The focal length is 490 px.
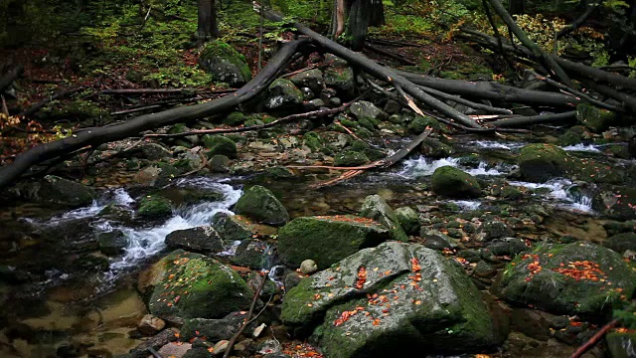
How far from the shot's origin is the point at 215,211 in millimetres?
7816

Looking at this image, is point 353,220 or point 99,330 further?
point 353,220

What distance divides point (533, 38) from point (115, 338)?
14.0m

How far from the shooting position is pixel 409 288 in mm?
4777

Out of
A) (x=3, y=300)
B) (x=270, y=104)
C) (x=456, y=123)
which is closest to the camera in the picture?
(x=3, y=300)

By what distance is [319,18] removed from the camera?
1706cm

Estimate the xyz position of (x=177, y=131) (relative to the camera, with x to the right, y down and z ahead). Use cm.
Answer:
(-305, -102, 1053)

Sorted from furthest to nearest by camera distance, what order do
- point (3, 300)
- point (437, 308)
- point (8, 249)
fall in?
point (8, 249), point (3, 300), point (437, 308)

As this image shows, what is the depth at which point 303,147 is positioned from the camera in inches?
429

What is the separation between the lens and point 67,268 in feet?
20.2

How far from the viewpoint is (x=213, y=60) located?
12.9 m

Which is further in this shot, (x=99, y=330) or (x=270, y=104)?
(x=270, y=104)

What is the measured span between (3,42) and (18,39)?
69 centimetres

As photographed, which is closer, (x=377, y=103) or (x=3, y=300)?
(x=3, y=300)

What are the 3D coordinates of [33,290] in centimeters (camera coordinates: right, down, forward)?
(-332, 130, 566)

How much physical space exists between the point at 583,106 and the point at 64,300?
12.2 meters

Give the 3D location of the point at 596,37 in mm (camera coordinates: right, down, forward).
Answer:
(9421, -4786, 16406)

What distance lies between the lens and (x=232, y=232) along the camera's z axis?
23.0 feet

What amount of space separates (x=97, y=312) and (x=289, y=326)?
2.16m

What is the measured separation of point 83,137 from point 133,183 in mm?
1293

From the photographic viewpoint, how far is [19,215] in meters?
7.37

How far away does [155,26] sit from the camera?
16.4 meters

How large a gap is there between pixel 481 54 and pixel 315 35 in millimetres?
7461
